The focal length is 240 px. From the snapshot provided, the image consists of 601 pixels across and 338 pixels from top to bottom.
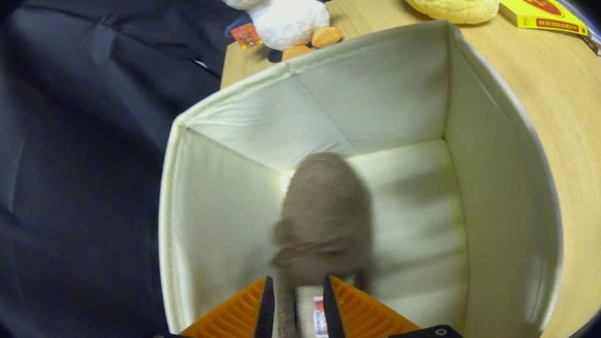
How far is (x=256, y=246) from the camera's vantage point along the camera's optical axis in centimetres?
19.6

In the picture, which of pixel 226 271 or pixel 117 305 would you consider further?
pixel 117 305

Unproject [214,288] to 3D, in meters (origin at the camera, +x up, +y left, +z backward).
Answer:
(-0.093, 0.059, -0.139)

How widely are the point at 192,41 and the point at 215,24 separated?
0.088 meters

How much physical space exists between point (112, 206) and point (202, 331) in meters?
0.539

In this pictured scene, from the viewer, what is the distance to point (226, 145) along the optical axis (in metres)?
0.197

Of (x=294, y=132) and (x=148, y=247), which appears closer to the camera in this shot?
(x=294, y=132)

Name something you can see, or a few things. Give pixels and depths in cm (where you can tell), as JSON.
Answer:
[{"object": "blue-white penguin", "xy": [276, 4], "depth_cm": 25.9}, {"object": "cream-white box", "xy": [503, 203]}, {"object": "wooden table", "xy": [563, 99]}, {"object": "light wood table", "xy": [571, 129]}, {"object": "yellow packet", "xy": [537, 7]}, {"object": "grey-brown shoe", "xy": [323, 217]}]

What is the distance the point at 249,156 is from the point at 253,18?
251 millimetres

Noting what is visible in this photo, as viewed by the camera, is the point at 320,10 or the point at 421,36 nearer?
the point at 421,36

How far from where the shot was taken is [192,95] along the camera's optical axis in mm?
664

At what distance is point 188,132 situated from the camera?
0.535ft

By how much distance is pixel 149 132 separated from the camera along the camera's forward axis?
0.585m

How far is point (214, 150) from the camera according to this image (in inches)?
7.18

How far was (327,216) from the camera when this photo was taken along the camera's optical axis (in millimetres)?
190

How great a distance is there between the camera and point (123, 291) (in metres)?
0.374

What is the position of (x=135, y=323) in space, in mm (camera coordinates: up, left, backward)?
(-407, 389, -351)

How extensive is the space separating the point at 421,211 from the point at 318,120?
5.63 inches
